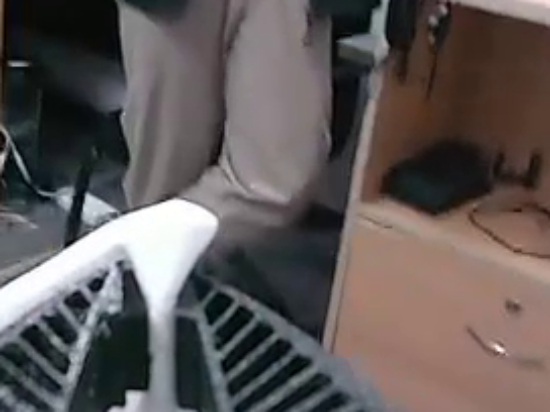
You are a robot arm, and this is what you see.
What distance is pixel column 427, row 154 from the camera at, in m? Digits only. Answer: 1.33
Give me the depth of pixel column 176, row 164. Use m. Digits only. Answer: 1.38
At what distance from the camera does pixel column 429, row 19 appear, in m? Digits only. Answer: 1.18
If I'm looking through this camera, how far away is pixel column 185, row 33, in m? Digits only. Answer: 1.27
